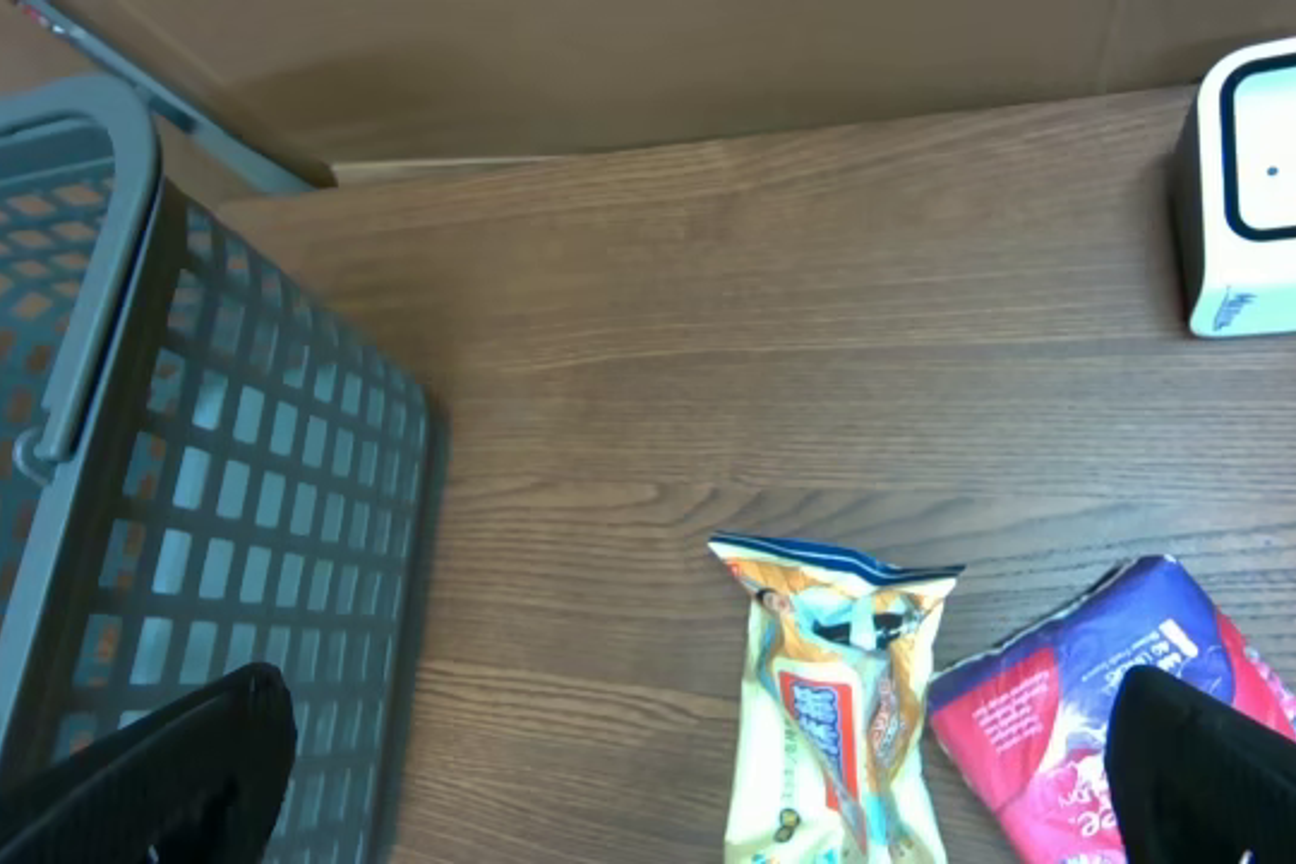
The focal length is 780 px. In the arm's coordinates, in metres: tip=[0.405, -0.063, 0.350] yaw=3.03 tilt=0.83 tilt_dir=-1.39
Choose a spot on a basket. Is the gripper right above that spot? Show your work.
Basket: pixel (181, 447)
Where the gripper would land: (864, 702)
Offset right in the picture ≈ -0.267 m
Offset up in the picture ≈ 0.099 m
Picture right, in the arm's axes = (cos(yaw), sin(yaw)) = (cos(3.03), sin(3.03)) = (-0.994, 0.111)
Picture up, in the arm's axes = (-sin(yaw), cos(yaw)) = (-0.111, -0.994)
Move = offset right * picture right + offset up * picture up = -0.267 * (-0.994, 0.111) + 0.099 * (-0.111, -0.994) = (0.254, -0.128) m
Goal = tip + move = (0.405, -0.063) + (0.254, -0.128) = (0.659, -0.191) m
Distance to move = sqrt(0.254^2 + (-0.128)^2) = 0.284 m
Lined up (within 0.02 m)? 0.284 >= 0.02, so no
